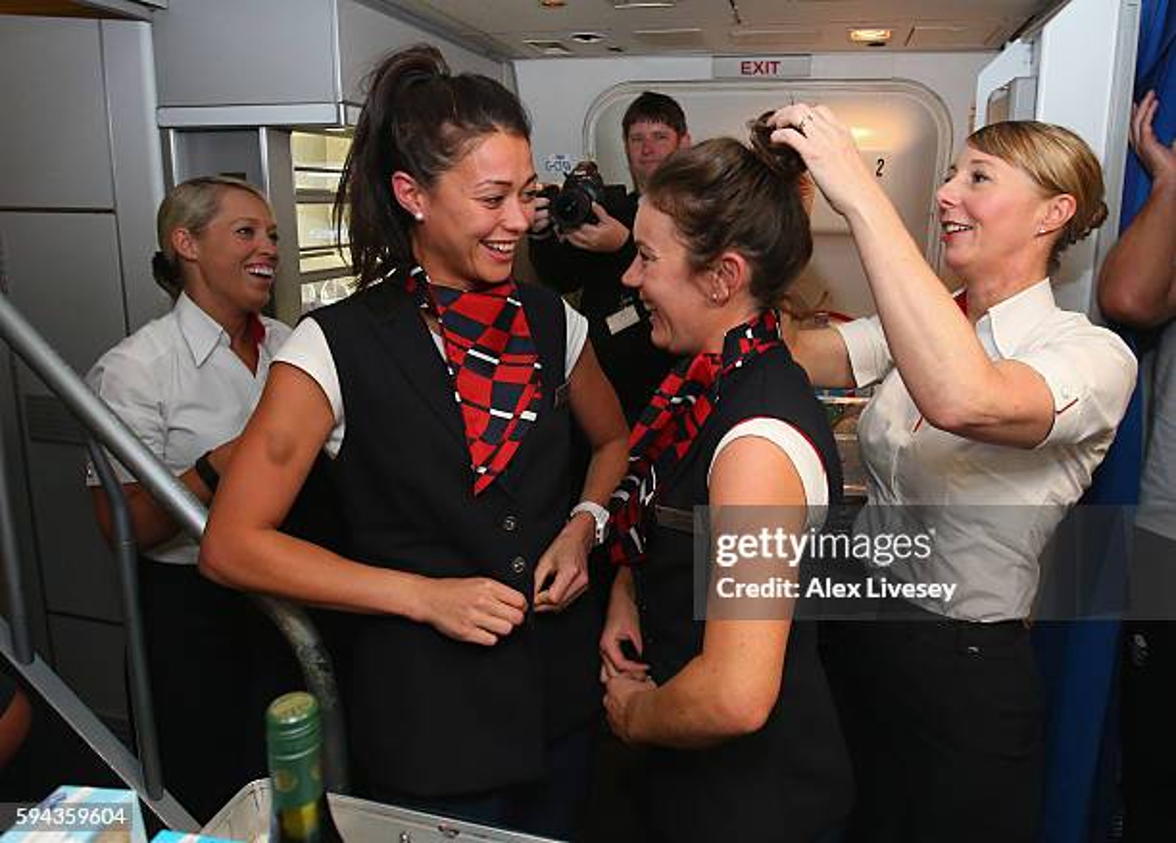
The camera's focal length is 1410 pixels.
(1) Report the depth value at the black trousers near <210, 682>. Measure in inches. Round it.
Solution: Around 100 in.
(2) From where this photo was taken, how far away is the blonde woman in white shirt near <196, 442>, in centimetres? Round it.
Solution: I'd estimate 257 cm.
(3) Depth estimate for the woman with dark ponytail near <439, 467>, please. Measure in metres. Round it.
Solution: That's 1.84 m.
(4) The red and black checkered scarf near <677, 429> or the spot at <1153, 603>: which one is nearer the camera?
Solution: The closer one is the red and black checkered scarf near <677, 429>.
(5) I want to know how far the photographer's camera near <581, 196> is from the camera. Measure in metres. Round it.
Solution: The depth is 2.86 m.
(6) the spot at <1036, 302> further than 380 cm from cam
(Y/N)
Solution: N
